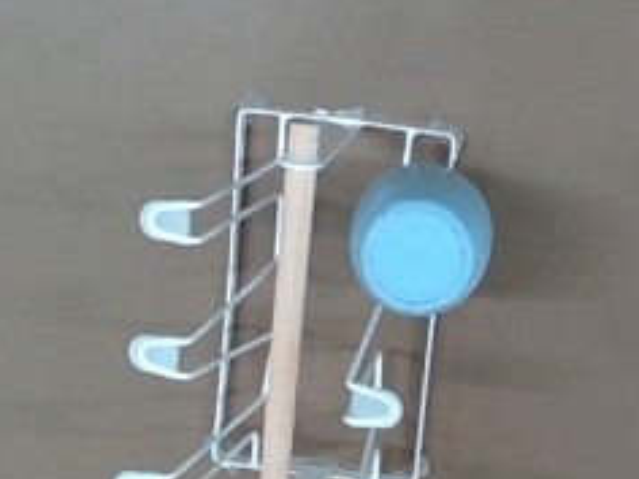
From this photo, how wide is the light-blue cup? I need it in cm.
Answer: roughly 7 centimeters
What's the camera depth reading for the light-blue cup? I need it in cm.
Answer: I'd estimate 48 centimeters.
